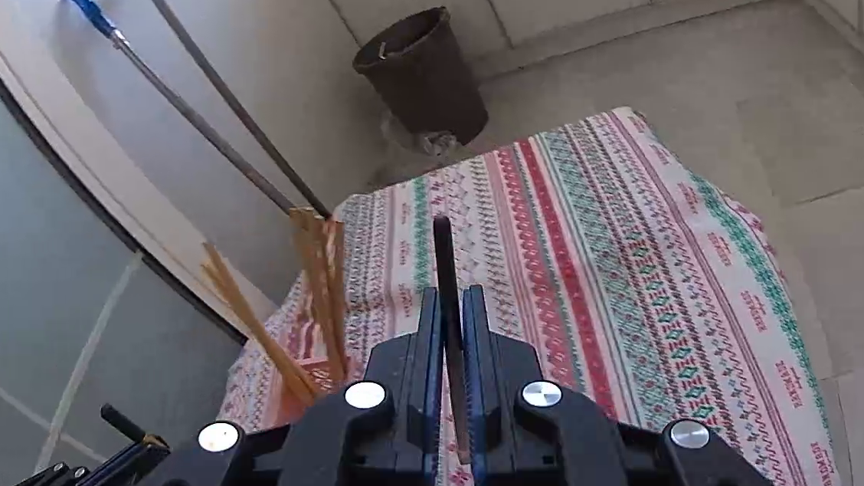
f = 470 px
Question: Hey, how wide's the dark waste bin at 416,67, in millimetres?
Answer: 212 millimeters

Question: How far does the dark waste bin at 416,67 lie from the point of view of this shot, in millimetres?
Answer: 1007 millimeters

